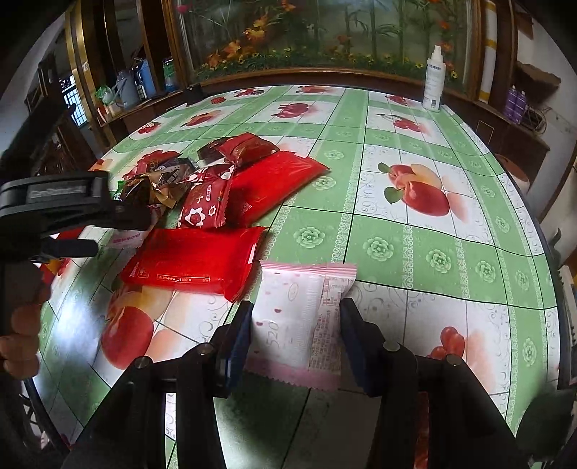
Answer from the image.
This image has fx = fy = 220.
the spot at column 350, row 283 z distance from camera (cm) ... 12.2
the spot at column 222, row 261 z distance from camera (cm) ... 13.5
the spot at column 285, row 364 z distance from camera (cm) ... 10.2
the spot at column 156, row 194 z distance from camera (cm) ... 17.0
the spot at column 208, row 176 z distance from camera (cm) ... 17.6
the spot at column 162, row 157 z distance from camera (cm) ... 26.7
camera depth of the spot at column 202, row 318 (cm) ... 12.8
